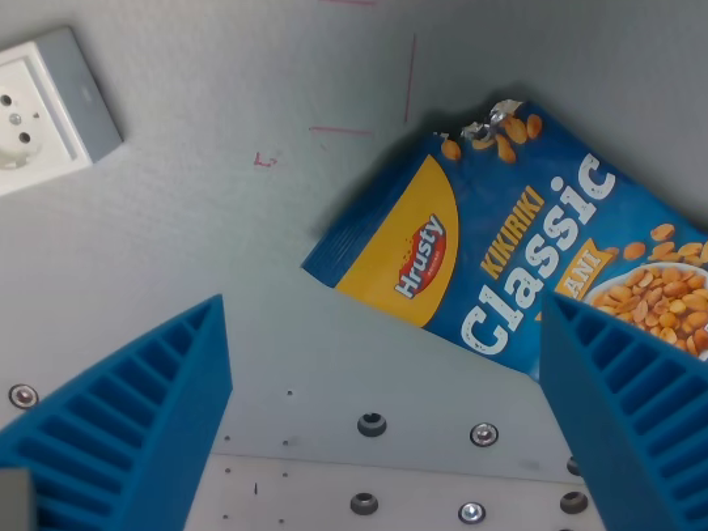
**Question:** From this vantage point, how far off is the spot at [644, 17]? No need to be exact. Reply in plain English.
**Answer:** Estimated at 403 mm.

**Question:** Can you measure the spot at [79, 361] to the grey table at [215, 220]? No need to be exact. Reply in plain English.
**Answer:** Around 127 mm, point to point.

